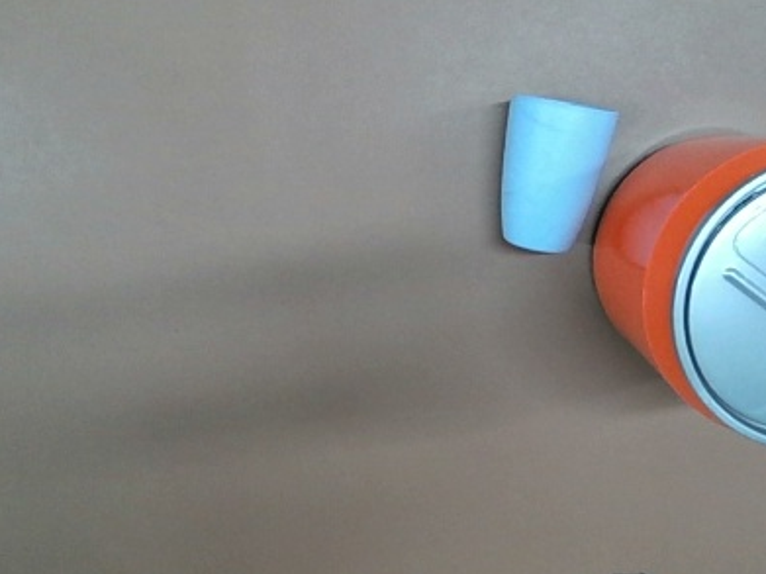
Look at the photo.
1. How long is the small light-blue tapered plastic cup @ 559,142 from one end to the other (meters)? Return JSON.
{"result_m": 0.106}
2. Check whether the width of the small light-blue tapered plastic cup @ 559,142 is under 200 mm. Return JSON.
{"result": true}
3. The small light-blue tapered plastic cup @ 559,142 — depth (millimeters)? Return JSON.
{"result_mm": 528}
